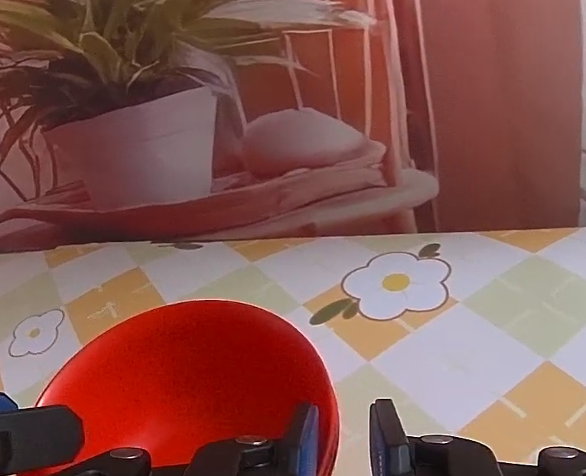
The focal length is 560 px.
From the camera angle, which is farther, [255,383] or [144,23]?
[144,23]

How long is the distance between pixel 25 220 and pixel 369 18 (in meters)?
0.35

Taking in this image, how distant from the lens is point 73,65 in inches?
15.11

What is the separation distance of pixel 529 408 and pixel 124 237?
0.36m

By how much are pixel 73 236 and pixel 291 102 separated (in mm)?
229

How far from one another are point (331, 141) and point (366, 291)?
15.9 centimetres

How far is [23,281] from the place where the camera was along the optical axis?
38.9 centimetres

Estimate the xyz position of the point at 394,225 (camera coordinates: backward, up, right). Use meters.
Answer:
(-0.449, 0.010, 0.080)

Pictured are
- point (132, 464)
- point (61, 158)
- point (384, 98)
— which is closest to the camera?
point (132, 464)

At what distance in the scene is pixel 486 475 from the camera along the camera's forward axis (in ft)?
0.26

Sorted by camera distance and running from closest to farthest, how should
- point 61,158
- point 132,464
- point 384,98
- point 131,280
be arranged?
point 132,464, point 131,280, point 384,98, point 61,158

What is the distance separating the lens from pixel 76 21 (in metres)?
0.36

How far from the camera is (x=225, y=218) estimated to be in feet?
1.47

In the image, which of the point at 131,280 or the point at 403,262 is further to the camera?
the point at 131,280

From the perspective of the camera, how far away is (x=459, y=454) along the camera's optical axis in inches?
3.48

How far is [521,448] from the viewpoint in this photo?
0.20 meters

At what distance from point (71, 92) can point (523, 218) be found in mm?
364

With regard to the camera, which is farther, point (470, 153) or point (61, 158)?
point (61, 158)

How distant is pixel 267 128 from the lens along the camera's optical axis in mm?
419

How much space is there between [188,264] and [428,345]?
0.17 meters

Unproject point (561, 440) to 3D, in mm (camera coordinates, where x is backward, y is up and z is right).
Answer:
(-199, -79, 106)

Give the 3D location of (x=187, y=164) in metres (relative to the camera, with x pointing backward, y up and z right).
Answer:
(-0.434, 0.057, -0.081)

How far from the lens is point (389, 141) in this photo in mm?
416
